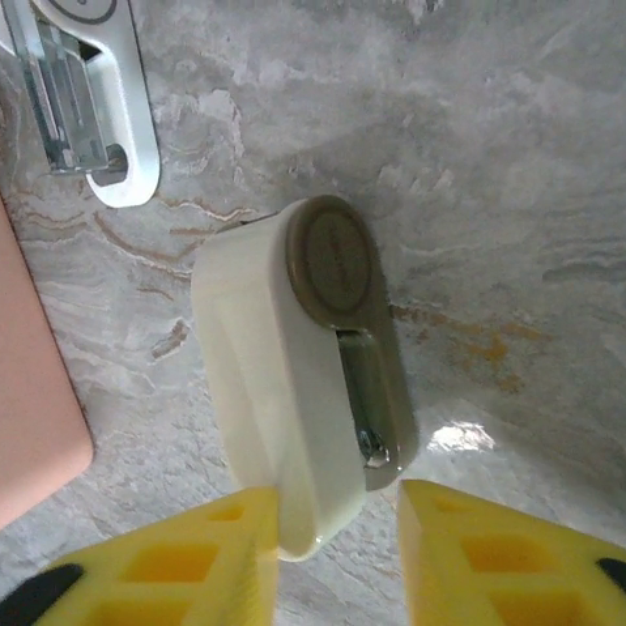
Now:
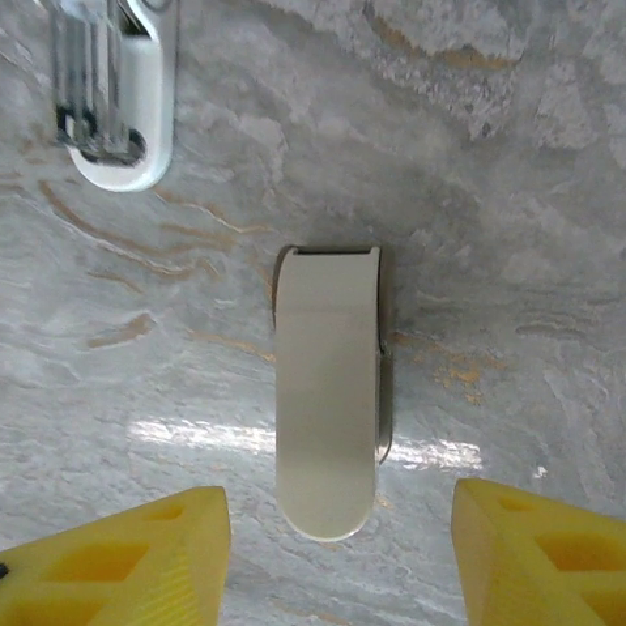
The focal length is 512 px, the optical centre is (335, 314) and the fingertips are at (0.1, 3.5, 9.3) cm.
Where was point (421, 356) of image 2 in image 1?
[427, 332]
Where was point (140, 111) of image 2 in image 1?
[115, 125]
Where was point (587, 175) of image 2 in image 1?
[595, 4]
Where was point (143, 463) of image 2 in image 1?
[213, 468]
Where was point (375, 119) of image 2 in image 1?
[308, 46]
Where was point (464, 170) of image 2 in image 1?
[418, 68]
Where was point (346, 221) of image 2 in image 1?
[310, 180]
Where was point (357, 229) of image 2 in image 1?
[321, 186]
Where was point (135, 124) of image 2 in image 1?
[115, 139]
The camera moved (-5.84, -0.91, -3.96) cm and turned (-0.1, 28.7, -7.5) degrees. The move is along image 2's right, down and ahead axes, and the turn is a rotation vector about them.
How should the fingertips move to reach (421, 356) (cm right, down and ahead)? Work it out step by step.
Same point in image 1: (427, 332)
Lens distortion: small
With the camera's turn undone = (427, 332) rotated by (0.1, -28.7, 7.5) degrees = (161, 327)
Parallax in x = 161 - 421 = -260 px
Pixels from centre = 161 - 335 = -174 px
Depth = (focal length * move right - pixels from centre * move ahead) / parallax = (512 * (-5.84) - (-174) * (-3.96)) / (-260) = (-2990.08 - 689.04) / (-260) = -3679.12 / (-260) = 14.2 cm
Right of the camera = (x - centre x) * depth / focal length = (421 - 335) * 14.2 / 512 = 2.4 cm
Down from the camera = (y - centre y) * depth / focal length = (356 - 314) * 14.2 / 512 = 1.2 cm
From the fingertips = (right, down, depth) - fingertips = (2.4, 1.2, 14.2) - (0.1, 3.5, 9.3) = (2.3, -2.3, 4.9) cm
Between the fingers? no
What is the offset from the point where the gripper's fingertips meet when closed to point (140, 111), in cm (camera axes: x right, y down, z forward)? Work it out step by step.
Same point in image 1: (115, 125)
Lens distortion: small
With the camera's turn undone = (115, 125) rotated by (0.1, -28.7, 7.5) degrees = (-269, -26)
Parallax in x = -269 - 140 = -409 px
Pixels from centre = -269 - 335 = -604 px
Depth = (focal length * move right - pixels from centre * move ahead) / parallax = (512 * (-5.84) - (-604) * (-3.96)) / (-409) = (-2990.08 - 2391.84) / (-409) = -5381.92 / (-409) = 13.2 cm
Right of the camera = (x - centre x) * depth / focal length = (140 - 335) * 13.2 / 512 = -5.0 cm
Down from the camera = (y - centre y) * depth / focal length = (111 - 314) * 13.2 / 512 = -5.2 cm
From the fingertips = (right, down, depth) - fingertips = (-5.0, -5.2, 13.2) - (0.1, 3.5, 9.3) = (-5.1, -8.7, 3.9) cm
Between the fingers? no
